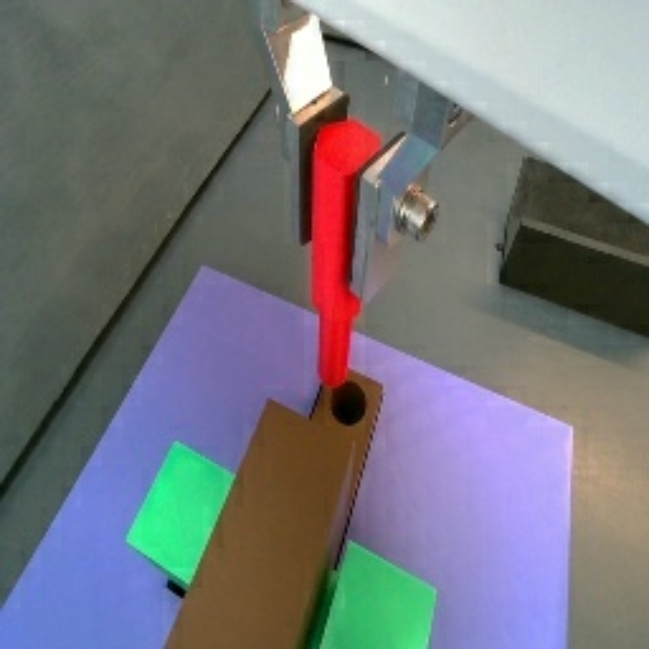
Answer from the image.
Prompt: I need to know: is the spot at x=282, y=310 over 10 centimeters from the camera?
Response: Yes.

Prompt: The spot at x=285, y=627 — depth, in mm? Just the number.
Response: 98

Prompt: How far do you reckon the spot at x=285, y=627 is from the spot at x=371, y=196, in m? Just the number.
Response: 0.088

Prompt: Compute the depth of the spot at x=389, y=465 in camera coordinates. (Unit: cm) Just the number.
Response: 20.1

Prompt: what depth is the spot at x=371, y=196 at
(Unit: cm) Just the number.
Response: 11.2

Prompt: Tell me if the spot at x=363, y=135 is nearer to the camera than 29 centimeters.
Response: Yes.

